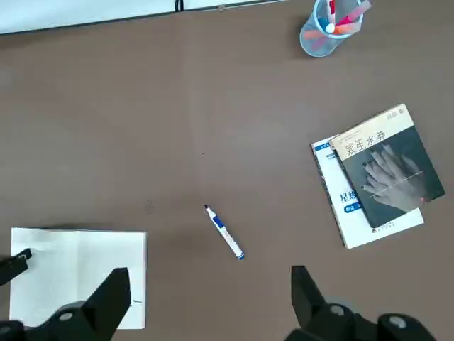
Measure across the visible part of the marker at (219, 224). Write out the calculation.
Actual size ≈ 13.9 cm
Edges: (206, 205), (243, 259)
Size in the image = √((243 - 206)² + (259 - 205)²) = 65 px
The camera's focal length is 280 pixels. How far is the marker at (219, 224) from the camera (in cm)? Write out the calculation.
Depth = focal length · actual size / size in the image = 280 · 13.9 / 65 = 59.9 cm
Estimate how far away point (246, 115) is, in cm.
58.9
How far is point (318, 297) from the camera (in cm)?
10.7
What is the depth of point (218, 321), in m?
0.597
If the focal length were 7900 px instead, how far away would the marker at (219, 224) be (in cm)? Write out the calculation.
Depth = focal length · actual size / size in the image = 7900 · 13.9 / 65 = 1689.4 cm
